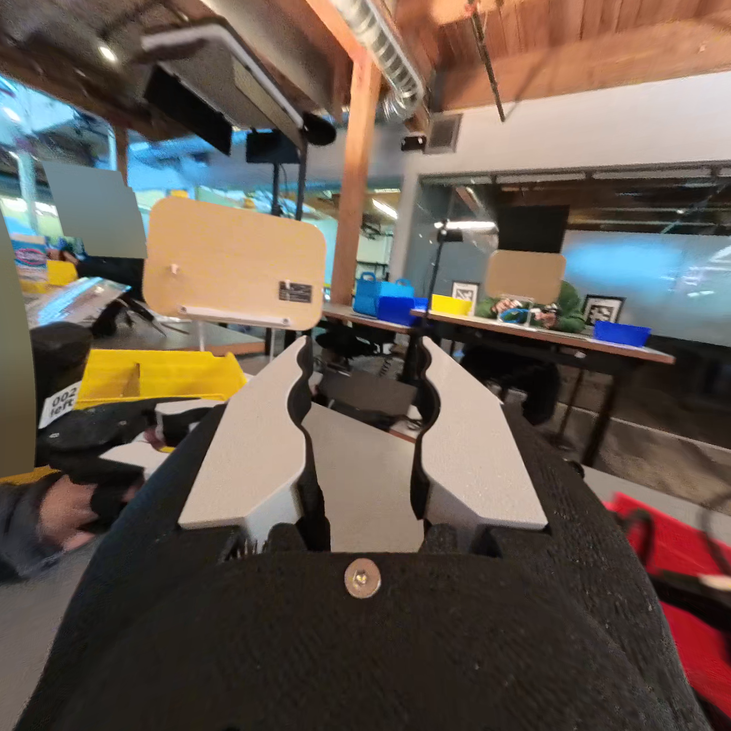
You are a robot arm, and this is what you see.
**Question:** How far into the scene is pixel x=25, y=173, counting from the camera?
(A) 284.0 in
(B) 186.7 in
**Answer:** (B)

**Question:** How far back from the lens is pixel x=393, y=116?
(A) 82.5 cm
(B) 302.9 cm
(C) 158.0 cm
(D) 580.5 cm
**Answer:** (B)

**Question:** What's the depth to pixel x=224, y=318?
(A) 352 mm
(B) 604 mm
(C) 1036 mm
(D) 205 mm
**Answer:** (B)

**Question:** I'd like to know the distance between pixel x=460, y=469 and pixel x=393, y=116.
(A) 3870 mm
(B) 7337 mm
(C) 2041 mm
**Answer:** (A)

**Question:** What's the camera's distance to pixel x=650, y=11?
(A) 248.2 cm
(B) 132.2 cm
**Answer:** (A)

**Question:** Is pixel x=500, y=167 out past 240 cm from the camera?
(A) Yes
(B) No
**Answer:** (A)

